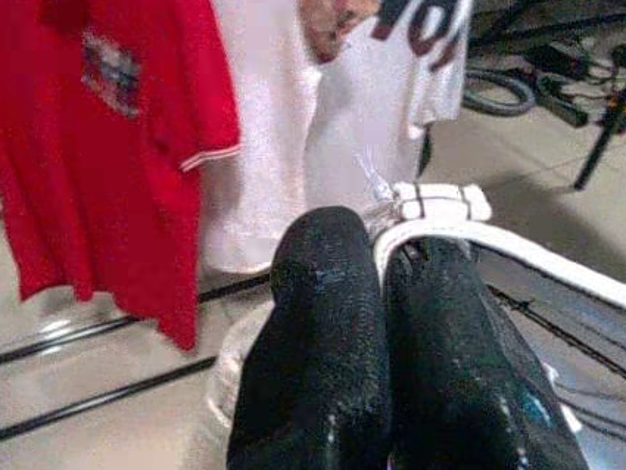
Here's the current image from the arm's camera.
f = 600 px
pixel (348, 258) z distance from camera ... 2.9 inches
pixel (174, 236) z distance from camera ... 28.0 inches
pixel (410, 304) z distance from camera ... 2.9 inches
pixel (240, 419) z distance from camera ... 2.7 inches
